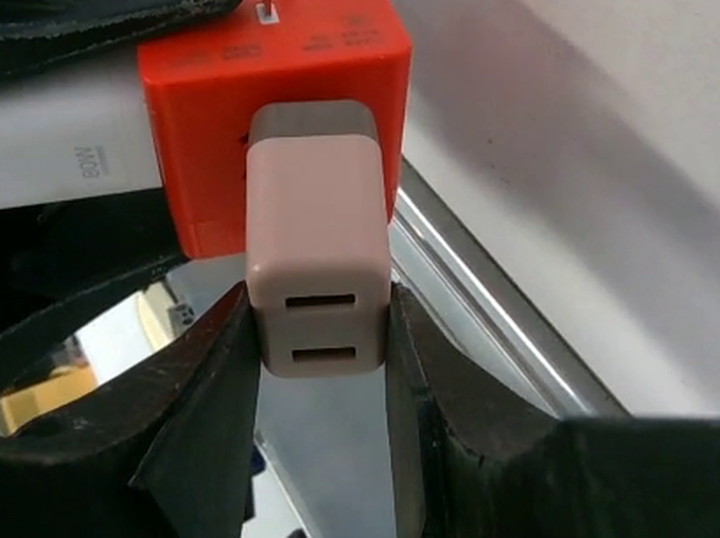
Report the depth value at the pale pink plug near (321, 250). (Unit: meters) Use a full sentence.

From the viewpoint of this photo, the pale pink plug near (321, 250) is 0.120 meters away.

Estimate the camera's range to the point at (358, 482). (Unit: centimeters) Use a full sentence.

The depth of the point at (358, 482) is 50.3 centimeters.

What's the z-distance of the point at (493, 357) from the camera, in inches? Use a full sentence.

The camera sees the point at (493, 357) at a depth of 10.5 inches.

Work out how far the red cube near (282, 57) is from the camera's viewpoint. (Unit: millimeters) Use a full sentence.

The z-distance from the camera to the red cube near (282, 57) is 143 millimeters.

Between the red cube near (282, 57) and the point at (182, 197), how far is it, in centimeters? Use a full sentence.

The red cube near (282, 57) lies at a distance from the point at (182, 197) of about 4.3 centimeters.

